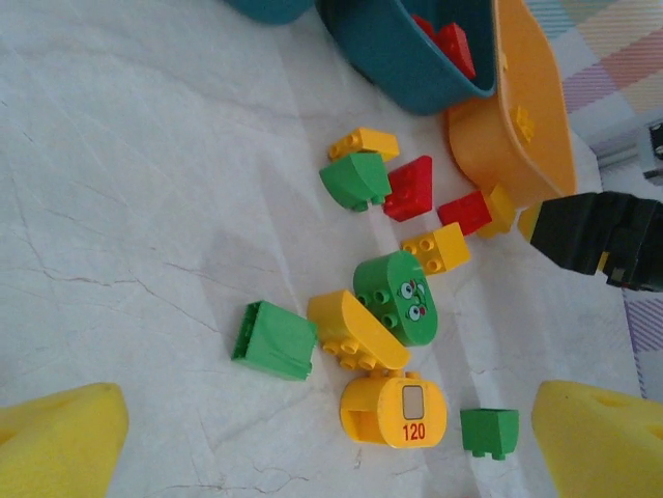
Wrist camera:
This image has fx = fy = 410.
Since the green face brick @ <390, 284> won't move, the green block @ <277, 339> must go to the right in the image to meet it.
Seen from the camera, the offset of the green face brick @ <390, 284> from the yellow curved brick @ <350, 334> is 26mm to the right, 25mm up and 28mm forward.
